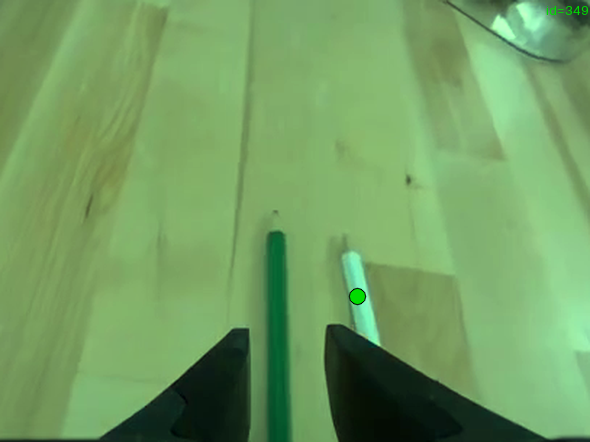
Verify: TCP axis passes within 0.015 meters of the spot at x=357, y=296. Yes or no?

no

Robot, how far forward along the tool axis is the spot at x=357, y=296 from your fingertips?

0.057 meters

